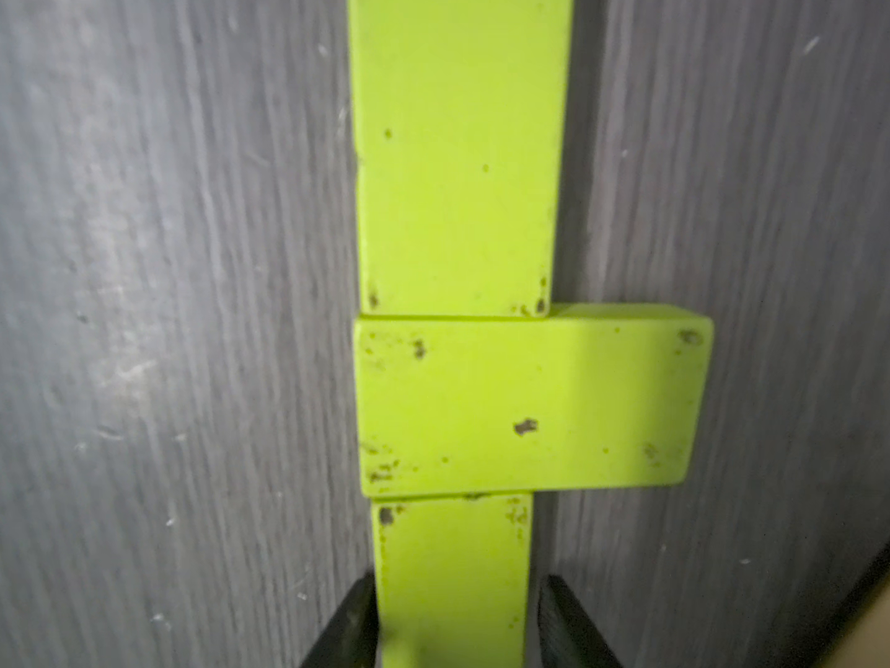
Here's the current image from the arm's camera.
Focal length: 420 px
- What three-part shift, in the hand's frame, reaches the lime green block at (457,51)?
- 2 millimeters left, 97 millimeters up, 5 millimeters forward
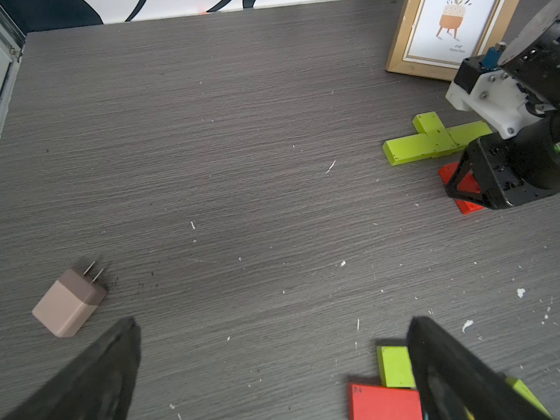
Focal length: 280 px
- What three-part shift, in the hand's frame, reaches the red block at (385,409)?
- 101 millimeters right, 190 millimeters down, 69 millimeters forward
